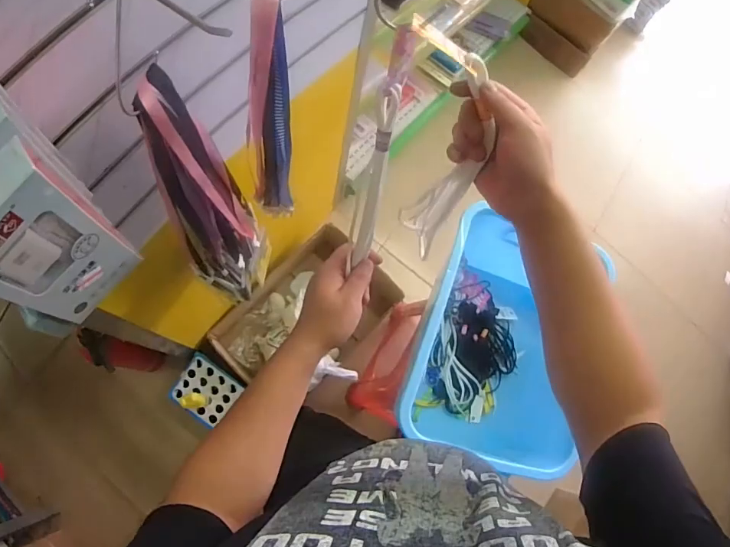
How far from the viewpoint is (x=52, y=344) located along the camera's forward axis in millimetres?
1533

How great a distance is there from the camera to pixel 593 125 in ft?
5.771

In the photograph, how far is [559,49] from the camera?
5.875ft

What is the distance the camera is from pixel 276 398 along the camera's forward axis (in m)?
0.463

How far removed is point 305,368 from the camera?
1.553 feet

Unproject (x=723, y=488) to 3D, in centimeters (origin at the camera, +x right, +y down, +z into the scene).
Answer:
(161.9, 106.0, 153.1)

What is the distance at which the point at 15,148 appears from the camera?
187mm

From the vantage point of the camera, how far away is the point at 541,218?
14.15 inches

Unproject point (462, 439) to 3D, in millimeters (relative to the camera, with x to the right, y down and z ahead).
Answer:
(207, 366, 962)

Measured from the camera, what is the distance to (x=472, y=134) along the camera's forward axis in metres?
0.378

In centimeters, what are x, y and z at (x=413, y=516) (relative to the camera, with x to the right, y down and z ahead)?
(3.6, 19.3, 33.2)

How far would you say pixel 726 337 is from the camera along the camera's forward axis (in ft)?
5.730
